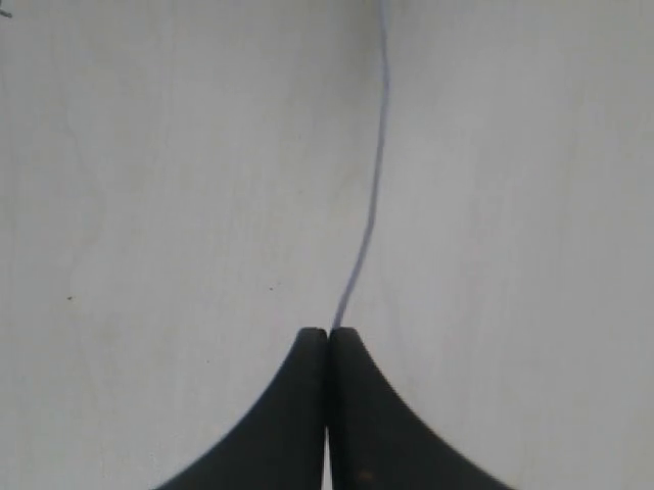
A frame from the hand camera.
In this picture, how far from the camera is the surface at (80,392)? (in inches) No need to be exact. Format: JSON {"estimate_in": 6}
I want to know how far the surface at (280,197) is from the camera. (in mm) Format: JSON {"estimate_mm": 164}
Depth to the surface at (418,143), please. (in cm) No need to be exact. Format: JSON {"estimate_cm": 17}
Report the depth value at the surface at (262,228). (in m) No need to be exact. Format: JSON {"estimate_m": 0.16}
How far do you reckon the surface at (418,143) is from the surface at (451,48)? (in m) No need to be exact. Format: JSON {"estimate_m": 0.03}
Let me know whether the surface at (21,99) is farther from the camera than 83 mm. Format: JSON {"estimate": true}
